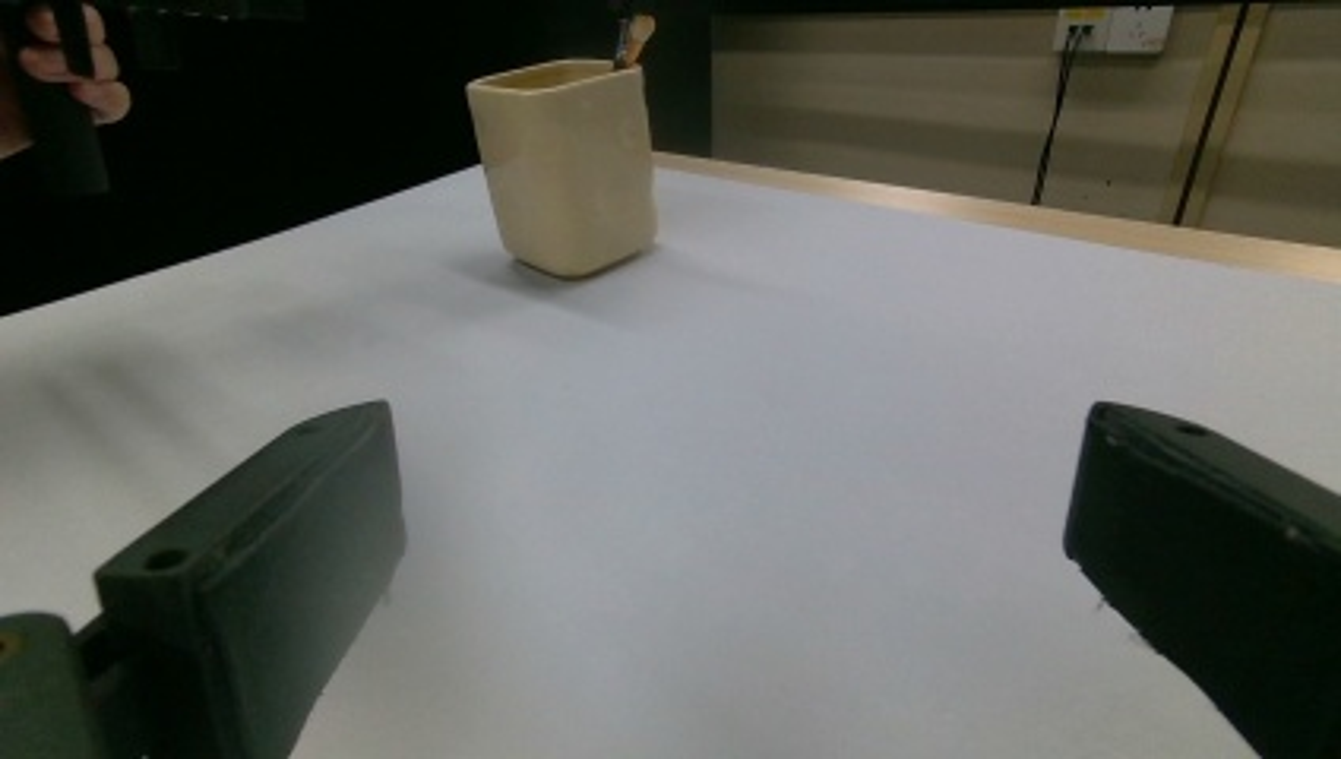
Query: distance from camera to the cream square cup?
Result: approximately 375 mm
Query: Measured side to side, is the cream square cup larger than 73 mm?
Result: yes
